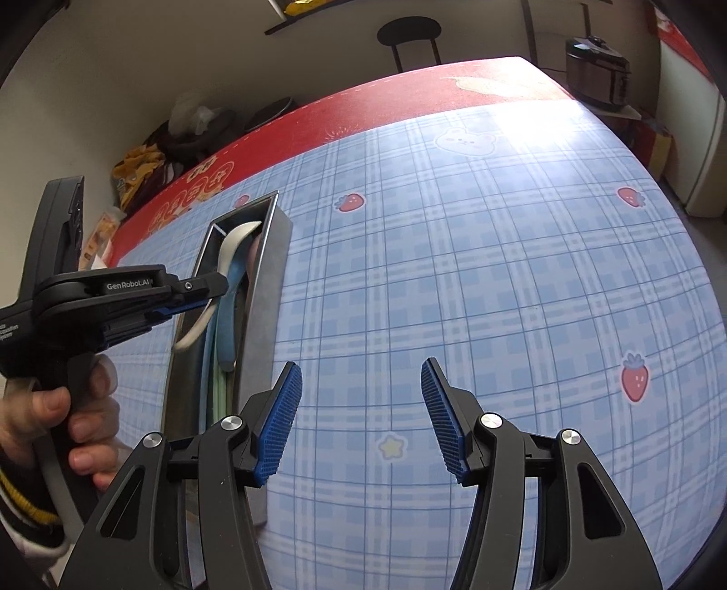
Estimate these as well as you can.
From the camera's point of view, which is nearer: the point at (564,324) or the point at (171,361)?
A) the point at (171,361)
B) the point at (564,324)
Answer: B) the point at (564,324)
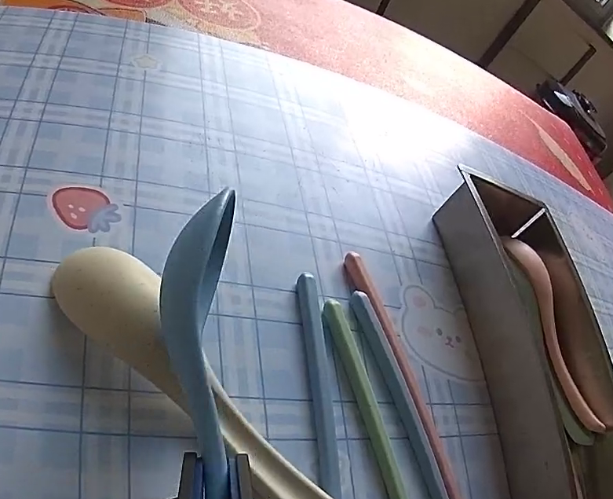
From the camera's point of view, which is nearer: the point at (23,111) or the point at (292,449)?
A) the point at (292,449)
B) the point at (23,111)
Answer: A) the point at (292,449)
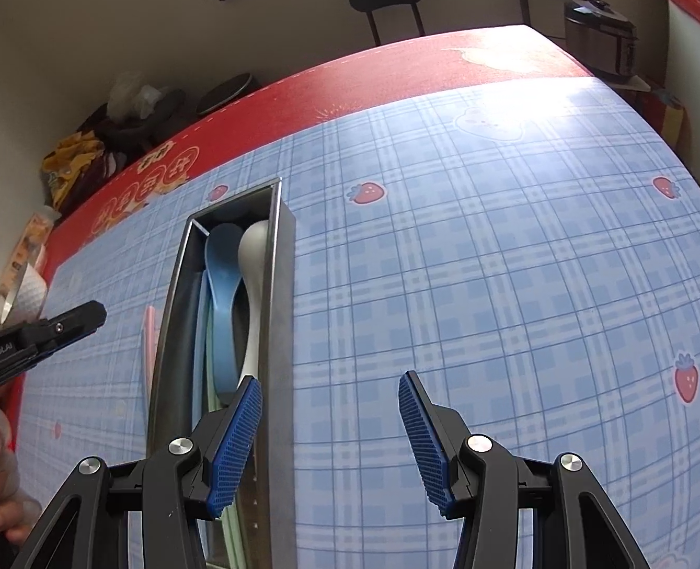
From the camera's point of view, which is nearer: the point at (376,227) or the point at (195,455)?
A) the point at (195,455)
B) the point at (376,227)
Answer: A) the point at (195,455)
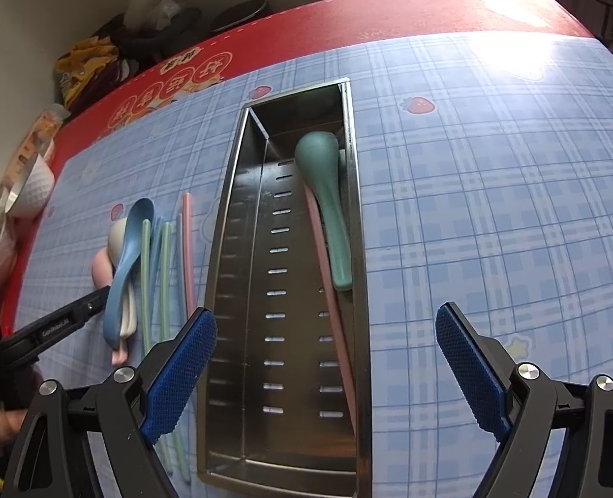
From the camera's point of view, which is nearer: the point at (433,99) or the point at (169,164)?
A) the point at (169,164)
B) the point at (433,99)
Answer: B) the point at (433,99)
